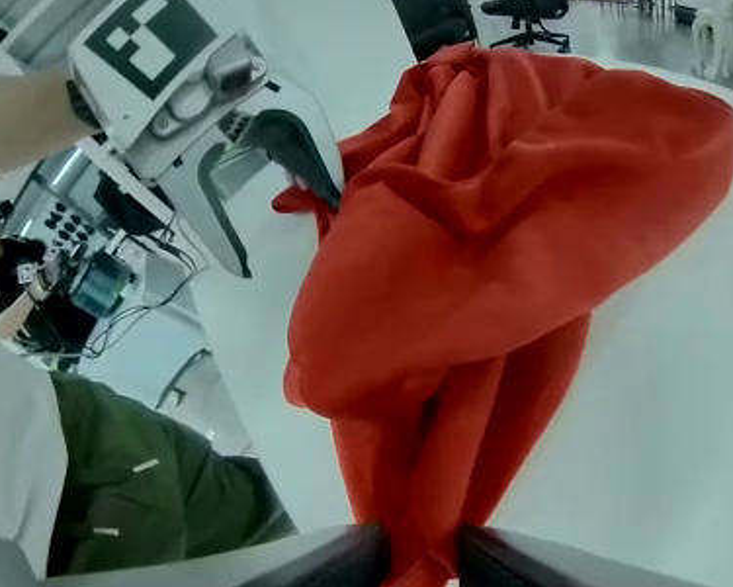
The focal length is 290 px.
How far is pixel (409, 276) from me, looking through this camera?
About 13.3 centimetres
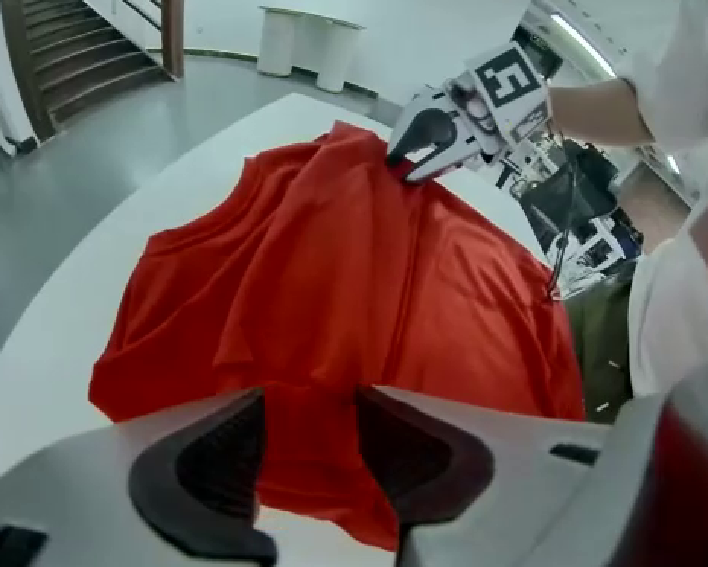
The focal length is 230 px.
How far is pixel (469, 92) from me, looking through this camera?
About 19.7 centimetres
